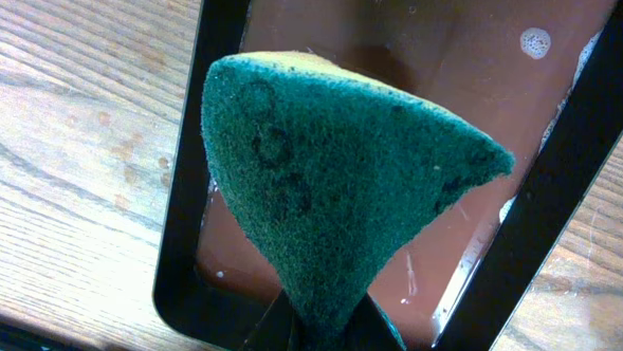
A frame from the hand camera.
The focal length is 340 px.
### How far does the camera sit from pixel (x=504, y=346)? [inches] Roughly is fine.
About 9 inches

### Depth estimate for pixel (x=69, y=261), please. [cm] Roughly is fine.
About 25 centimetres

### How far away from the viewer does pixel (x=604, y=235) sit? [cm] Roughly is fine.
About 20 centimetres

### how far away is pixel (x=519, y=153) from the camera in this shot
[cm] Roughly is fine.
About 18 centimetres

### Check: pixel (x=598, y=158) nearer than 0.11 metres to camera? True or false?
False

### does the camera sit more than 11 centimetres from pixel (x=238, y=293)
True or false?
True

